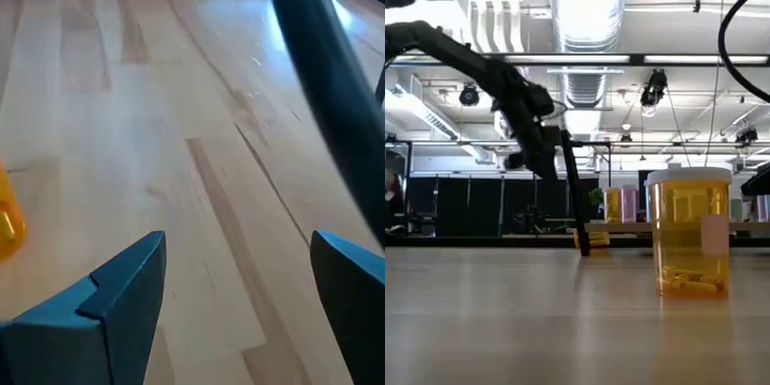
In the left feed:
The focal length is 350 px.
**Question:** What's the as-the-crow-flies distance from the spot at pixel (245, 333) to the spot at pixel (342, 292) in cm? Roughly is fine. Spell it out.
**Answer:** Eight centimetres.

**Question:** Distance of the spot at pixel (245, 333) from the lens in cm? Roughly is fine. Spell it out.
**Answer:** Sixteen centimetres.

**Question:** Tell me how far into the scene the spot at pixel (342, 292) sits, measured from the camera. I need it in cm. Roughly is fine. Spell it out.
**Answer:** Nine centimetres.

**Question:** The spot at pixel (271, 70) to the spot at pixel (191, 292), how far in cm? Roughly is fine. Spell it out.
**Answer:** Twenty-six centimetres.

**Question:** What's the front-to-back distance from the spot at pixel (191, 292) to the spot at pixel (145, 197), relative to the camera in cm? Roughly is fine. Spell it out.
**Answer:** Five centimetres.

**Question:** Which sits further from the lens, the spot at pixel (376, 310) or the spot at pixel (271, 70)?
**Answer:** The spot at pixel (271, 70).

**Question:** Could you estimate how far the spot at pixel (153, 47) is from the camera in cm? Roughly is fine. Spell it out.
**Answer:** Thirty-eight centimetres.

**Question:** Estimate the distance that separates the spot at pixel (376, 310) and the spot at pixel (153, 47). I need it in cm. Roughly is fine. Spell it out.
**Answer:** Thirty-seven centimetres.

